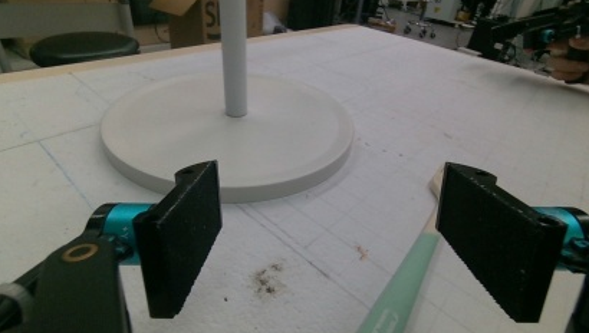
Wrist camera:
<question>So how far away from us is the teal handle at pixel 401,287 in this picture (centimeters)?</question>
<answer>16 centimeters</answer>
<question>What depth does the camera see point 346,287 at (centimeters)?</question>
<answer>16 centimeters</answer>
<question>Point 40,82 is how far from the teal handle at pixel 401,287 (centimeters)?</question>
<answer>38 centimeters</answer>
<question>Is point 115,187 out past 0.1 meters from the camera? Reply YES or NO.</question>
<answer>YES</answer>
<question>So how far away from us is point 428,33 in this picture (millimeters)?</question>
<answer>4020 millimeters</answer>
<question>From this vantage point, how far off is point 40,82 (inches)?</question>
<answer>13 inches</answer>
